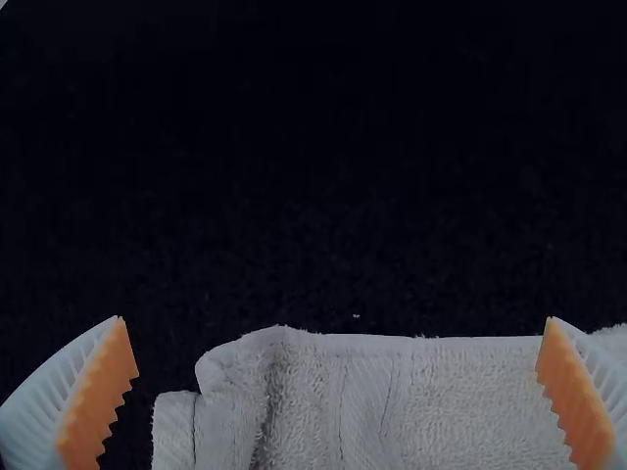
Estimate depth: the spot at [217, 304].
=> 8 in
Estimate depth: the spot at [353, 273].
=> 8 in
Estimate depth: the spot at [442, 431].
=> 6 in
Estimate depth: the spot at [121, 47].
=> 12 in
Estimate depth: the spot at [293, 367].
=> 6 in
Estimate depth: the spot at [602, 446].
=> 3 in
